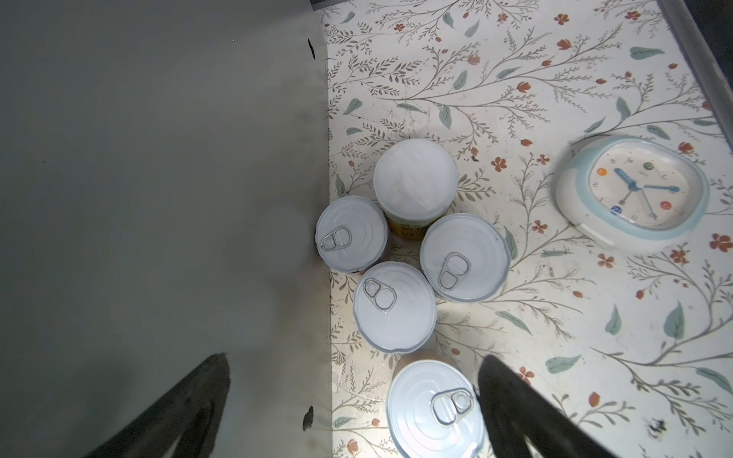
**how far left right up down to get on the white-and-blue clock located at (x=635, y=194)
I need it in inches. Roughly is fine. Use a full sentence.**
To line the gripper up with the white-and-blue clock located at (x=635, y=194), it should move 10 in right and 0 in up.

**how much further forward from the gripper tips to the white-and-blue clock located at (x=635, y=194)
I need it in inches. Roughly is fine. Use a full sentence.**
Only counting the approach direction, the white-and-blue clock located at (x=635, y=194) is forward of the fingertip plane by 6 in.

